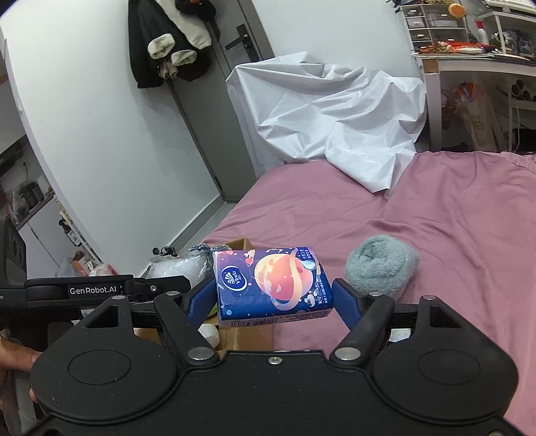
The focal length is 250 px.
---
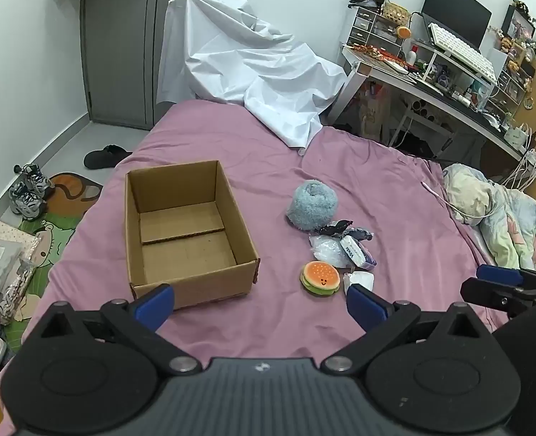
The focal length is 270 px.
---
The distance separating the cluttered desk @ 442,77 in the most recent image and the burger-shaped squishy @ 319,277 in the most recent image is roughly 1.083 m.
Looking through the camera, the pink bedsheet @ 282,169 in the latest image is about 0.577 m away.
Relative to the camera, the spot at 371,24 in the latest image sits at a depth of 0.761 m.
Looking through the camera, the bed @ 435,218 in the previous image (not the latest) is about 0.344 m away.
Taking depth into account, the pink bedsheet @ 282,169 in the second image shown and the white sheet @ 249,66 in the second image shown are 0.493 m apart.
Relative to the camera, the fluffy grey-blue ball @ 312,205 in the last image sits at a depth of 0.435 m.
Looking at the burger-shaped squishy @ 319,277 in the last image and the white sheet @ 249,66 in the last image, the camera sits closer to the burger-shaped squishy.
